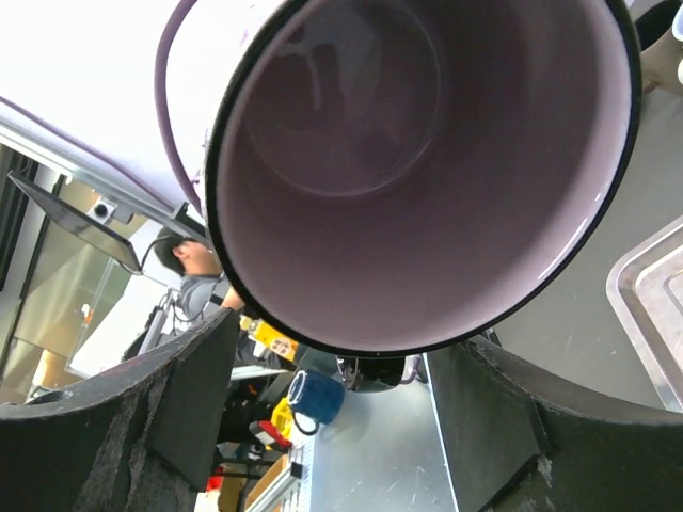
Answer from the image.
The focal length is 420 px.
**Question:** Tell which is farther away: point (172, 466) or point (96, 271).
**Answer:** point (96, 271)

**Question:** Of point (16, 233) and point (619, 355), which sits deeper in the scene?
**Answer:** point (16, 233)

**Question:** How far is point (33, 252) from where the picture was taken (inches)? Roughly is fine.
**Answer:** 149

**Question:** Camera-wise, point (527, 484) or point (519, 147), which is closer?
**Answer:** point (527, 484)

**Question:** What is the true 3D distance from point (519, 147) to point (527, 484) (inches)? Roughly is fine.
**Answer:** 3

